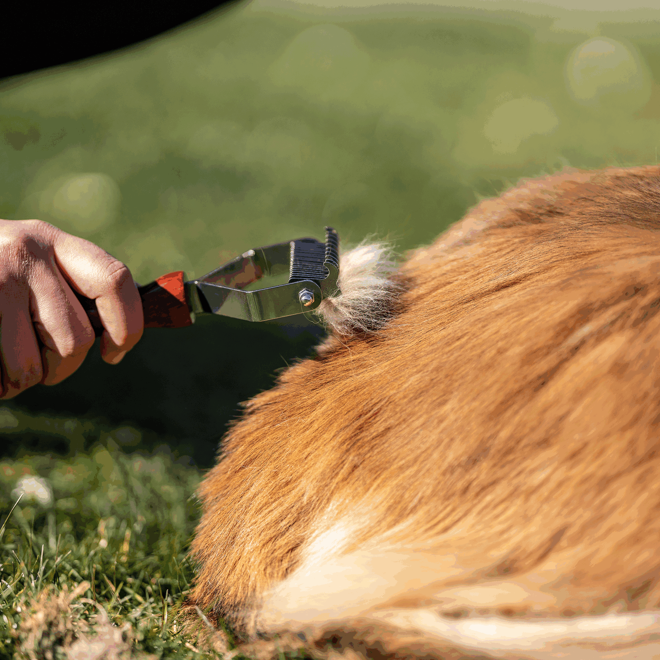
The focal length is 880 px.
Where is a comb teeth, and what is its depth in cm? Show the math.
Pixel: (313, 257)
Endpoints: (289, 278), (338, 236)
Size in pixels = √((338 − 289)² + (278 − 236)²) = 65 px
Actual size ≈ 3.4 cm
Depth = focal length × actual size / size in pixels = 880 × 3.4 / 65 = 46.0 cm
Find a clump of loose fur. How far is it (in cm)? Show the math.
Pixel: (363, 290)
Endpoints: (343, 335), (384, 243)
Size in pixels = √((384 − 343)² + (335 − 243)²) = 101 px
Actual size ≈ 5.1 cm
Depth = focal length × actual size / size in pixels = 880 × 5.1 / 101 = 44.4 cm
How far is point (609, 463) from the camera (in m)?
0.329
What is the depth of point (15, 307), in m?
0.442
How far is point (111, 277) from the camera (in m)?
0.451
